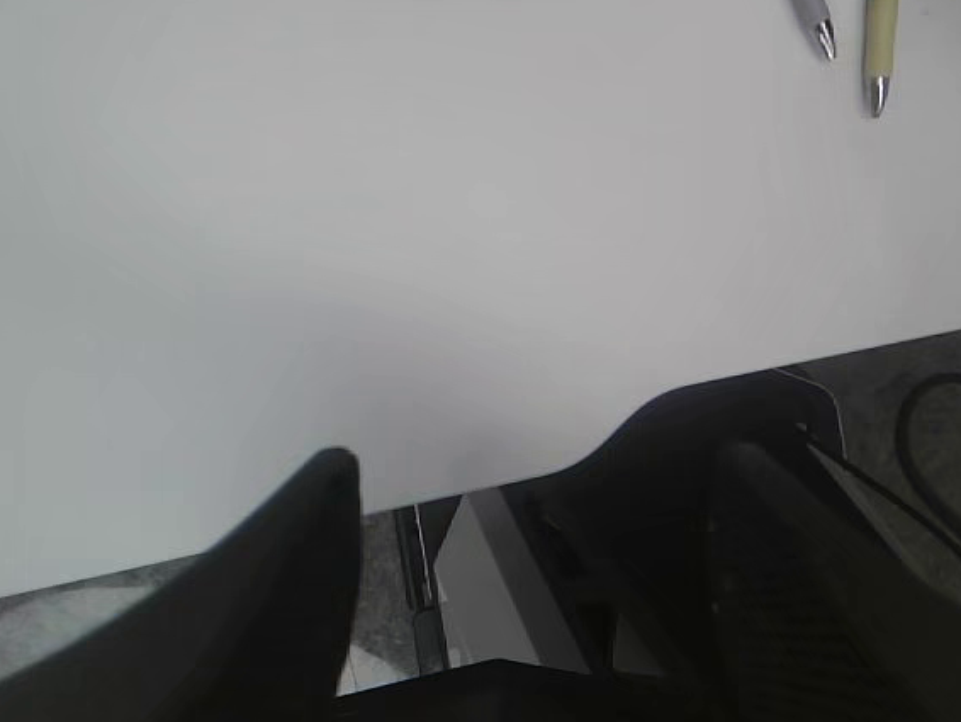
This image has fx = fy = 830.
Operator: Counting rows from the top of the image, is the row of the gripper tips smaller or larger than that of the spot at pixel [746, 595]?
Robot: Smaller
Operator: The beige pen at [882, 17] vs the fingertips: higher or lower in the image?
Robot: Higher
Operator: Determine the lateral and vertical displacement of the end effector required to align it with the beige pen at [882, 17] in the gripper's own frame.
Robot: Right 14.7 centimetres, then up 5.1 centimetres
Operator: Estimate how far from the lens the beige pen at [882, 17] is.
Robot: 35.3 centimetres
